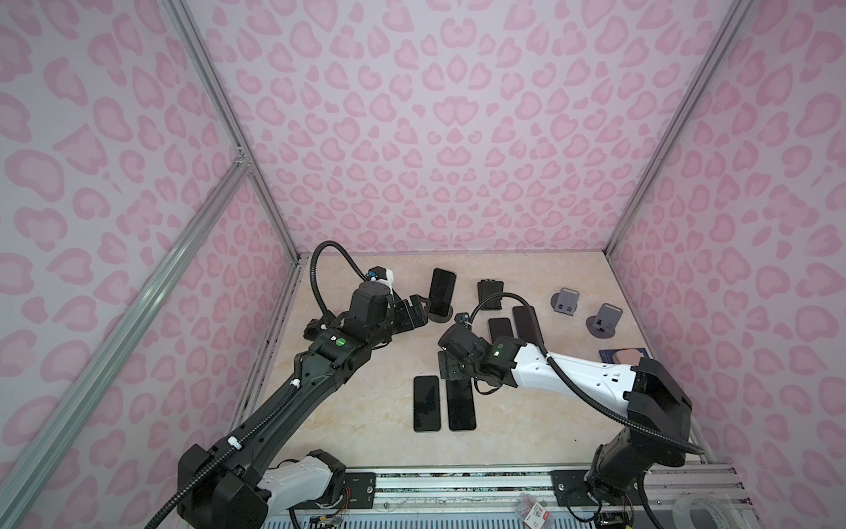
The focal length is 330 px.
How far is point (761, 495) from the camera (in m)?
0.714
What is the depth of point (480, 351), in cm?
63.2
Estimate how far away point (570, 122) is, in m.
0.915
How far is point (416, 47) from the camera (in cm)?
78.4
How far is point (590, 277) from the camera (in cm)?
116.5
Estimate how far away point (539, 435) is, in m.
0.831
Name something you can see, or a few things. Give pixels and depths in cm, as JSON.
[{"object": "centre green phone on stand", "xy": [426, 417], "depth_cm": 84.5}, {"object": "silver front left phone", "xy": [524, 319], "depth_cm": 104.7}, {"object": "blue phone", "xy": [499, 327], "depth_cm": 103.2}, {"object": "purple phone on folding stand", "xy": [463, 416], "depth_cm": 84.5}, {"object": "back middle green phone", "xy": [443, 287], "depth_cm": 99.5}, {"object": "round stand", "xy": [603, 325], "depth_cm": 98.0}]
